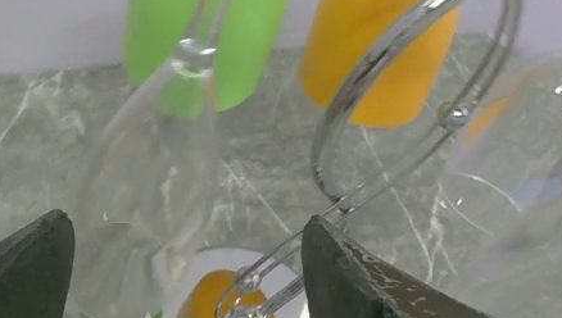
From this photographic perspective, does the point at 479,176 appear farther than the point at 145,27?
Yes

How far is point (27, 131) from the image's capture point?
453 mm

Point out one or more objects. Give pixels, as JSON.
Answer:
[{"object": "wine glass", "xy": [145, 198]}]

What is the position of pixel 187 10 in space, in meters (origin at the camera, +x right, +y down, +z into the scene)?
(-0.042, -0.067, 0.247)

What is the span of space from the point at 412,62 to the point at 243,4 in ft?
0.351

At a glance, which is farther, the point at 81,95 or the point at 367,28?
the point at 81,95

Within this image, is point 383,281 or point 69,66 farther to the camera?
point 69,66

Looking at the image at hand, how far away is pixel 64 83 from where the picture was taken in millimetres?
507

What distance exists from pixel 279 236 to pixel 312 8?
301mm

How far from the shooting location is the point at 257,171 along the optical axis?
1.697 ft

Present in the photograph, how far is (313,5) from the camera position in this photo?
2.124 ft

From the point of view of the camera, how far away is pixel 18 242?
113mm

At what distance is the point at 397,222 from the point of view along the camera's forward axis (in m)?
0.534

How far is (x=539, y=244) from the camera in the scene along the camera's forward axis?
22.0 centimetres

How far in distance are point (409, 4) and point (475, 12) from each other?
1.971 feet

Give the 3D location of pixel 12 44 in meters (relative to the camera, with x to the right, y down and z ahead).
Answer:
(-0.243, -0.104, 0.475)

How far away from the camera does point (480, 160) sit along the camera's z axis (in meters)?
0.297

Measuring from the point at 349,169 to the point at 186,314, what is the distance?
250mm
